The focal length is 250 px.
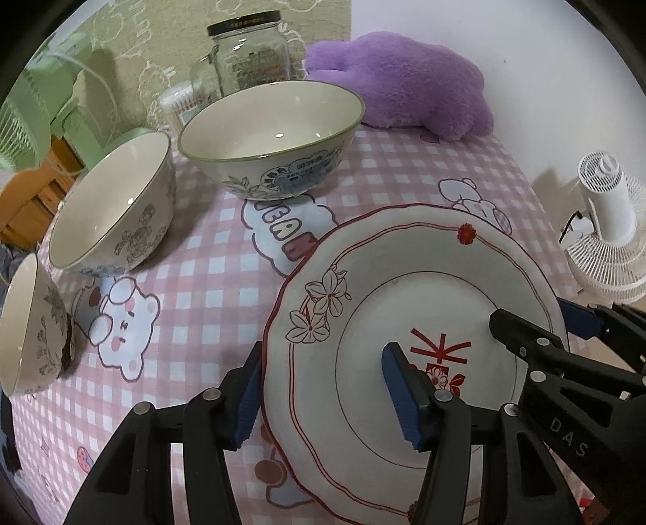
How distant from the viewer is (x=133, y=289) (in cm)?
15.3

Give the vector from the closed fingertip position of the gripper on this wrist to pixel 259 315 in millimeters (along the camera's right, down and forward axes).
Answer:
(-39, -15, 13)

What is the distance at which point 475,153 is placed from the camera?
0.216m

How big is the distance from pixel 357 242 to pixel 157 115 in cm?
40.3

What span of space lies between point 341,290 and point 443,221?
7.2 centimetres

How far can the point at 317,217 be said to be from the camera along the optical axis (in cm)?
17.4

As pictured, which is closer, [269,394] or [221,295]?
[269,394]

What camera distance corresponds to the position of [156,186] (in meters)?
0.110

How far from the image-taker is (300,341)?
0.107 m

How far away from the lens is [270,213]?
0.583 ft

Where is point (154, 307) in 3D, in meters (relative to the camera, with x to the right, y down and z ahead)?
(-0.122, 0.018, 0.146)

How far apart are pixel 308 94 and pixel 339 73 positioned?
0.086m

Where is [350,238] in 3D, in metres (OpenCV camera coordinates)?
(0.013, -0.022, 0.124)

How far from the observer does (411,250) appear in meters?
0.132

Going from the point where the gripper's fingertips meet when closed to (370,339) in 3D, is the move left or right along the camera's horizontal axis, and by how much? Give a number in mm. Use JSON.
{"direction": "right", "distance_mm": 23}

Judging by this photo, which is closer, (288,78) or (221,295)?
(221,295)

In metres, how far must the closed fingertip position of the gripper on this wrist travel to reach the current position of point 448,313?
0.073

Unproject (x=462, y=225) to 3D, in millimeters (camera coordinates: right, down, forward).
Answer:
(80, -34, 128)

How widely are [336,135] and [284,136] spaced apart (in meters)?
0.084

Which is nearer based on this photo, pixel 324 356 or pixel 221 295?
pixel 324 356

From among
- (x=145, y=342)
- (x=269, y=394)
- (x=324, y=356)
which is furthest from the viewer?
(x=145, y=342)

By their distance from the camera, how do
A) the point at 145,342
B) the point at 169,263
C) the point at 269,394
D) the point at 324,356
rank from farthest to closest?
the point at 169,263 → the point at 145,342 → the point at 324,356 → the point at 269,394

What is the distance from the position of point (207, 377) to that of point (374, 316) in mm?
104

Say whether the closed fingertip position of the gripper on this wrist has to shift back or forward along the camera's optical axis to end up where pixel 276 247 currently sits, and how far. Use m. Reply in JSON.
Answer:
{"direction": "forward", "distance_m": 0.033}

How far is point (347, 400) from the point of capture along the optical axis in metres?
0.111

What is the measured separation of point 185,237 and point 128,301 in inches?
2.76

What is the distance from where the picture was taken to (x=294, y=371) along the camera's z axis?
9.9 centimetres
